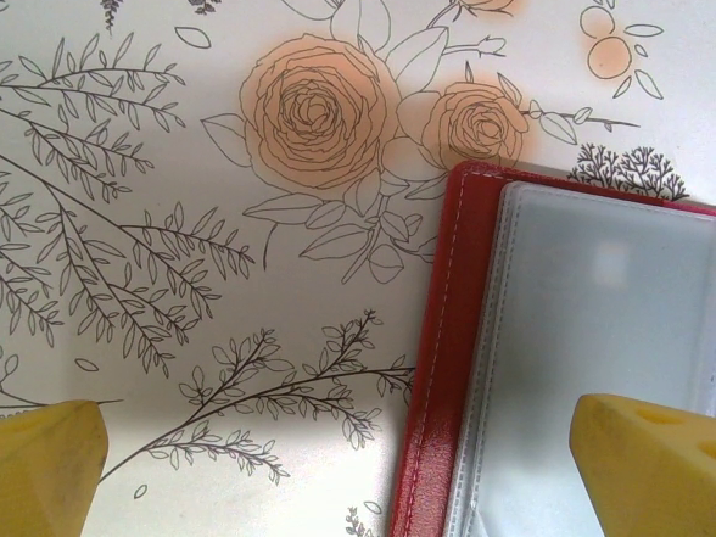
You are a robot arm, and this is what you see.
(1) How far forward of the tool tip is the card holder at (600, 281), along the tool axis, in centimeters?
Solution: The forward offset of the card holder at (600, 281) from the gripper's fingertips along the approach axis is 3.7 centimeters.
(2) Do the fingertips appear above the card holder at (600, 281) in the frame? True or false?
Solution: False.
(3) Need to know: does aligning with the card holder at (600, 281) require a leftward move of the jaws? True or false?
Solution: False
